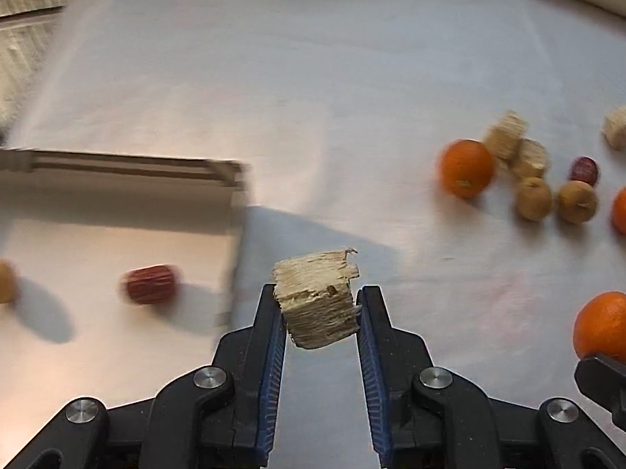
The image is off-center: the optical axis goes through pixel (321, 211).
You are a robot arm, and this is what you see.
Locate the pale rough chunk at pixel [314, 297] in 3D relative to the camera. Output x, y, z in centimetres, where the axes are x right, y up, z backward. -0.1, -2.5, -10.6
